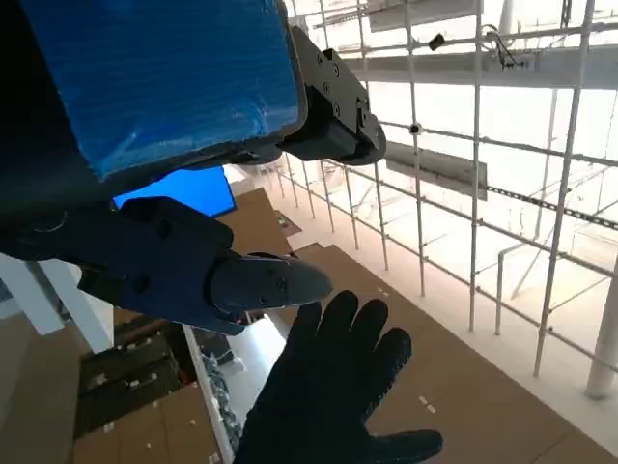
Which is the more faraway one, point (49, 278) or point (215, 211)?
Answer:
point (215, 211)
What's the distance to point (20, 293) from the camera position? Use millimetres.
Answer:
853 mm
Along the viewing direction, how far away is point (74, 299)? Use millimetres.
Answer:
902 mm
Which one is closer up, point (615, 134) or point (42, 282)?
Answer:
point (42, 282)
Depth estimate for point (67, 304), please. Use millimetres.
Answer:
900 mm
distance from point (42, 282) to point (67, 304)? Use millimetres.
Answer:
76 mm
